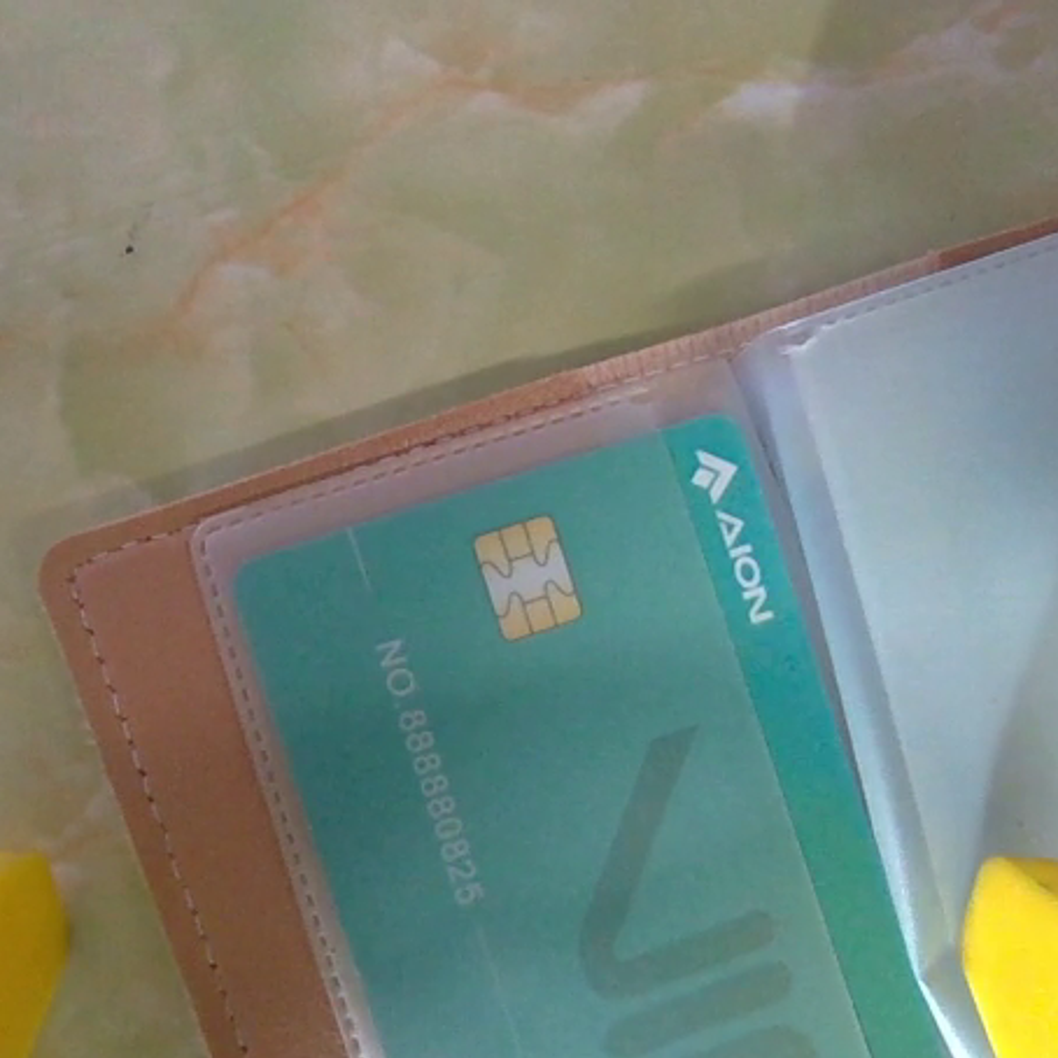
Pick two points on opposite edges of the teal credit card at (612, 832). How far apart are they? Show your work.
Actual size ≈ 5.4 cm
Endpoints: (335, 919), (844, 760)
Size in pixels = √((844 − 335)² + (919 − 760)²) = 533 px
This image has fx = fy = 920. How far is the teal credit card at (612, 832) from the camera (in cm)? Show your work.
Distance from the camera = focal length × actual size / size in pixels = 920 × 5.4 / 533 = 9.3 cm
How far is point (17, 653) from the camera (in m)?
0.097
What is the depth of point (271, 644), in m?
0.092
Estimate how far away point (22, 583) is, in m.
0.097
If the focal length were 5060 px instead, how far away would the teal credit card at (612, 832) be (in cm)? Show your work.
Distance from the camera = focal length × actual size / size in pixels = 5060 × 5.4 / 533 = 51.3 cm
